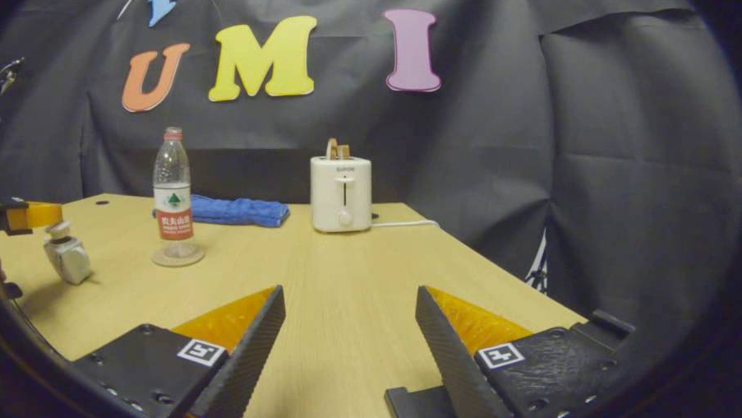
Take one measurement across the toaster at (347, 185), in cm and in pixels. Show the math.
True size: about 12.6 cm
Opposite edges: (310, 185), (371, 185)
Size in the image = 371 - 310 = 61 px
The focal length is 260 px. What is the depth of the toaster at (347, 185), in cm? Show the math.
Distance = focal length * true size / size in the image = 260 * 12.6 / 61 = 53.7 cm
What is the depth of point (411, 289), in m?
0.308
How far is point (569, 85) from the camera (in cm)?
51.0
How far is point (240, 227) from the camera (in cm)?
55.4
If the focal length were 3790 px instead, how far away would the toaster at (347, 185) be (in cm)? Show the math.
Distance = focal length * true size / size in the image = 3790 * 12.6 / 61 = 782.9 cm
